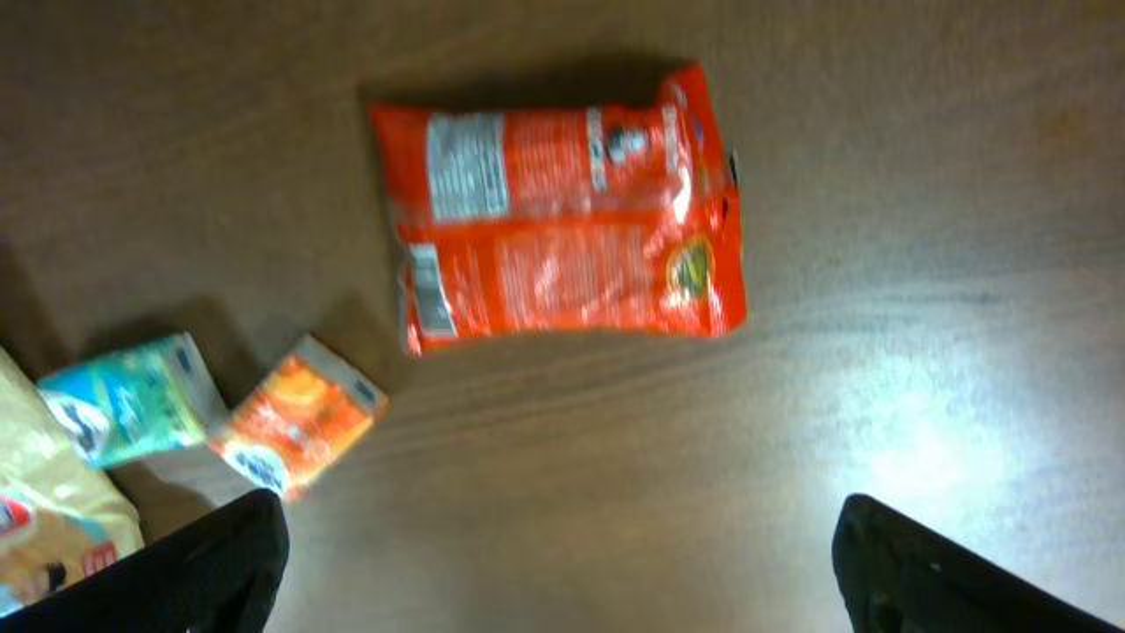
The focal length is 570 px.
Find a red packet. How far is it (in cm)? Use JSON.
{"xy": [554, 208], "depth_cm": 22.6}
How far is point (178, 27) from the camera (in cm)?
24.8
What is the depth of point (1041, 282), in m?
0.26
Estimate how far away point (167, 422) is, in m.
0.28
